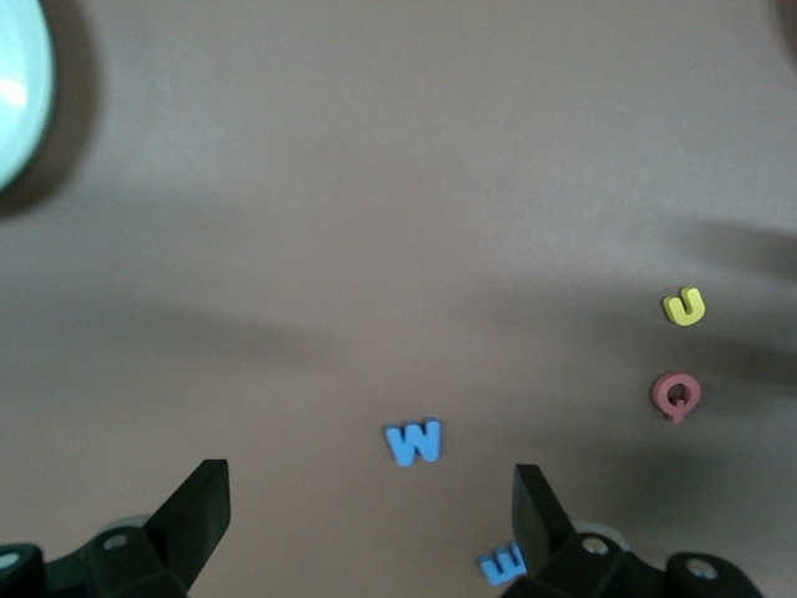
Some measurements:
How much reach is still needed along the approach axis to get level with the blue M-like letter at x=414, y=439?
roughly 186 mm
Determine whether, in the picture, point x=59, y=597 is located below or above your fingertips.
below
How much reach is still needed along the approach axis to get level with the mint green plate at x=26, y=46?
roughly 144 mm
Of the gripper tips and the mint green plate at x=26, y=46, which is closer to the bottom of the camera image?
the gripper tips
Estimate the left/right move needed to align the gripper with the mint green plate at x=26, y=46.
216 mm to the left
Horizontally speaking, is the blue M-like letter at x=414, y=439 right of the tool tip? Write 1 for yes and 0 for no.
1
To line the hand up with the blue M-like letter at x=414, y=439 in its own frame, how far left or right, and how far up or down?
19 mm to the right / 53 mm down
